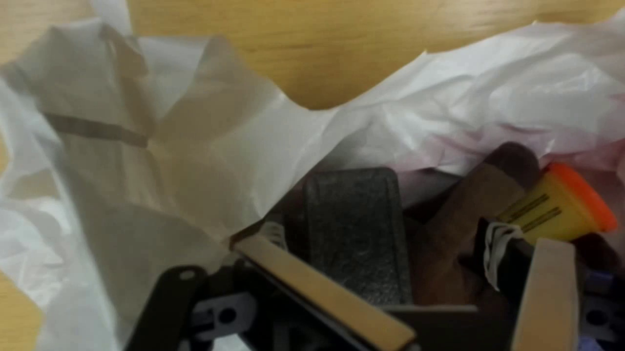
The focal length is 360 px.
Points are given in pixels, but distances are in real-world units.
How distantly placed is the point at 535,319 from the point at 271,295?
0.06 metres

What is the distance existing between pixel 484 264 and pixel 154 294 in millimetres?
131

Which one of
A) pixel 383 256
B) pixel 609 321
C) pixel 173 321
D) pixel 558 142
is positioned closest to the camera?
pixel 173 321

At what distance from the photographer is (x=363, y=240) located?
0.17 metres

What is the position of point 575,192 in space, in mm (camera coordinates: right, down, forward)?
(134, 8, 184)

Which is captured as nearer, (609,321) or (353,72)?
(609,321)

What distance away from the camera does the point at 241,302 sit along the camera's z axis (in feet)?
0.36

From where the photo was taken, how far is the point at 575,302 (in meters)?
0.09

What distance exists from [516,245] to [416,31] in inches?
5.48

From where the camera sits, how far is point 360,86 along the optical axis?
0.22 meters

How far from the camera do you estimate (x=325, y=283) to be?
0.309ft

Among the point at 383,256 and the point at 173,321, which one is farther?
the point at 383,256

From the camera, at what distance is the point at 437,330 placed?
8.7 cm

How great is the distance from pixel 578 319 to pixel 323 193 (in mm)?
108

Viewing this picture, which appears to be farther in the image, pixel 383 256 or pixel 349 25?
pixel 349 25

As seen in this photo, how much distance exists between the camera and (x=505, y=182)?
0.17 m

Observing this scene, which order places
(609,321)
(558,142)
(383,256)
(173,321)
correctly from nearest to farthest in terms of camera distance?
(173,321) < (609,321) < (383,256) < (558,142)

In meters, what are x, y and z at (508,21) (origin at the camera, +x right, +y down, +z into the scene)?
(0.114, -0.092, 0.211)

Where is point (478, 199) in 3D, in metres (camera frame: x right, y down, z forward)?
(0.080, 0.011, 0.175)

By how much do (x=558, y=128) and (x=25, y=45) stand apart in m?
0.31

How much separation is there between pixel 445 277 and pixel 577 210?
0.08 m

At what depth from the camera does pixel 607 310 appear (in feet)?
0.36

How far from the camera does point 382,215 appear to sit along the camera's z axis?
0.17 metres
